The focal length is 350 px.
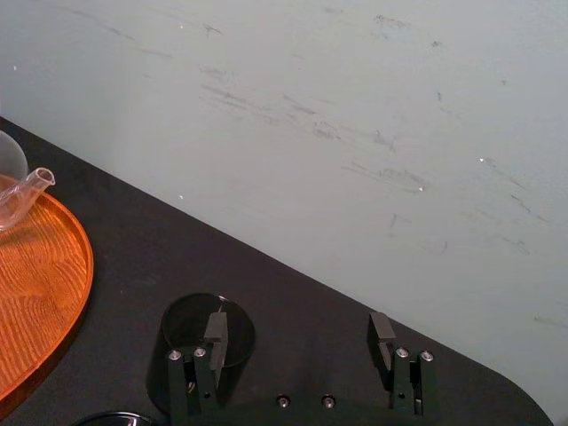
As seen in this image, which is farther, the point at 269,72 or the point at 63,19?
the point at 63,19

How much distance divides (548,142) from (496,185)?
2.27 inches

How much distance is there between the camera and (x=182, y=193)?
0.467m

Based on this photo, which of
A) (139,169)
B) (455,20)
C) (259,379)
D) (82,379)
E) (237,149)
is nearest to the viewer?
(82,379)

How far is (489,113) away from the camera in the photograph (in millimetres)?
334

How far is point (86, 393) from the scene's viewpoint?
0.746 feet

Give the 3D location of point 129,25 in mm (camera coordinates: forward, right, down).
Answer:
(413, -187, -231)

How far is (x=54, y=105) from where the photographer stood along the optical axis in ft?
1.588

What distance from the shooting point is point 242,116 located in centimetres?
40.7

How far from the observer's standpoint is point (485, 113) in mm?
335

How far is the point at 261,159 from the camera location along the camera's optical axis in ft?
1.371

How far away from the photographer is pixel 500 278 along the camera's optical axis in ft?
1.267

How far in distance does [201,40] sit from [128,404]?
36.3 cm

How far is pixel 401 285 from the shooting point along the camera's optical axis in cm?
42.1

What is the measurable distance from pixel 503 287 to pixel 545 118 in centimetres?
18.3

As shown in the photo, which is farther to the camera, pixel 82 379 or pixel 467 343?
pixel 467 343

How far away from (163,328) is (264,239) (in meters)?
0.240

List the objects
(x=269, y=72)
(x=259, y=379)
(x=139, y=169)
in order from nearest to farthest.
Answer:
(x=259, y=379)
(x=269, y=72)
(x=139, y=169)

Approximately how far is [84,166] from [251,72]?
0.888 ft

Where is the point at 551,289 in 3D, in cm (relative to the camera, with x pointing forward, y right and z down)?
(37.6, 28.9, 7.8)

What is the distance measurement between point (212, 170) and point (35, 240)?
0.661ft

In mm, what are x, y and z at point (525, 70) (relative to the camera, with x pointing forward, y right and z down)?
(314, 217, -134)

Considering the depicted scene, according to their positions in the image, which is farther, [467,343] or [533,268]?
[467,343]
